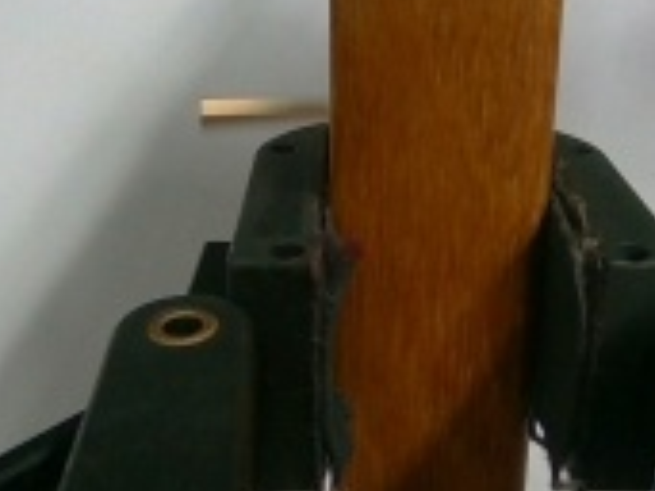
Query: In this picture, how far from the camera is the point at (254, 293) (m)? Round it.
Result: About 0.08 meters from the camera.
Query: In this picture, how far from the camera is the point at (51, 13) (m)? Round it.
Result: About 0.31 meters from the camera.
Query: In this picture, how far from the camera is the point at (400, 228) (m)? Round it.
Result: About 0.09 meters from the camera.
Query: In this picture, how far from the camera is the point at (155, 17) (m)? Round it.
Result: About 0.31 meters from the camera.
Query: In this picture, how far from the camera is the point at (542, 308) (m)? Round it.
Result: About 0.09 meters from the camera.
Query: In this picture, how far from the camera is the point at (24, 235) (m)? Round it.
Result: About 0.26 meters from the camera.
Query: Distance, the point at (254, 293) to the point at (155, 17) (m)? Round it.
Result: Close to 0.26 meters.
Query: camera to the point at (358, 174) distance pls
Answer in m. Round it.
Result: Estimated at 0.09 meters.
